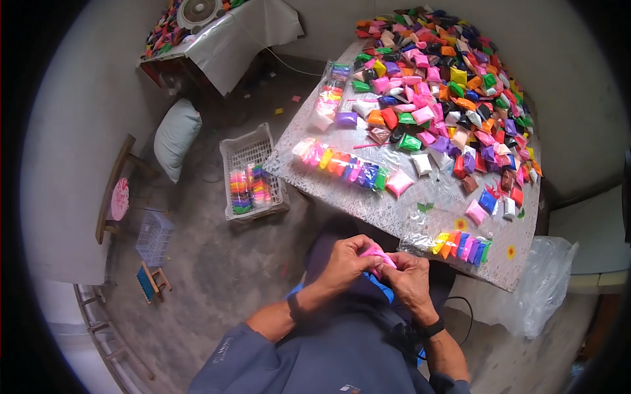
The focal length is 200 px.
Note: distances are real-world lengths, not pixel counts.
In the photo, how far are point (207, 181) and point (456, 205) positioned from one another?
151.9cm

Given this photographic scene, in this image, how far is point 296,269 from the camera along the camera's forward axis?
110.5cm

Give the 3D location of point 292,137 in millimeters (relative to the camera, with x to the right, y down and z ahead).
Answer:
(-112, -182, 586)

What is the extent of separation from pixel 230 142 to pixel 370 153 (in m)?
1.038

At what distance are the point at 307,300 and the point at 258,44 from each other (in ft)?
4.560

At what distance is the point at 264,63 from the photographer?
1307mm

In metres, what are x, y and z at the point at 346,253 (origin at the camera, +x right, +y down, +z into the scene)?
(0.031, 0.097, 0.343)

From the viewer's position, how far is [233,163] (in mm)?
1252

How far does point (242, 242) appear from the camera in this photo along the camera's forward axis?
3.617ft

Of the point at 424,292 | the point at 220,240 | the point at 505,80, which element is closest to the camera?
the point at 424,292

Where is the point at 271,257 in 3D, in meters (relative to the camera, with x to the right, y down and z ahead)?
(-0.331, 0.346, 1.092)

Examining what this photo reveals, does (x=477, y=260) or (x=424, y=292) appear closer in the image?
(x=424, y=292)

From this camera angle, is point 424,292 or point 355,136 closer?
point 424,292

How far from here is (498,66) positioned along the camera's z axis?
0.433 metres

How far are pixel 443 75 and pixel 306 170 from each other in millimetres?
548

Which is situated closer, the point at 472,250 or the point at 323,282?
the point at 323,282

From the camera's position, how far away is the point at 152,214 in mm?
1137

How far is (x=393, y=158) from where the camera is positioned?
0.535 meters

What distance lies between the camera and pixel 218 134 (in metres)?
1.424

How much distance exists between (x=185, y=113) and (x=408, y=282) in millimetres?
1165

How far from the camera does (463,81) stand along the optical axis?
18.34 inches

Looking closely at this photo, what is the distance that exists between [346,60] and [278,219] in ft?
2.933

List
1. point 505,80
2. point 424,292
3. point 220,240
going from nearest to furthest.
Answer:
point 424,292
point 505,80
point 220,240
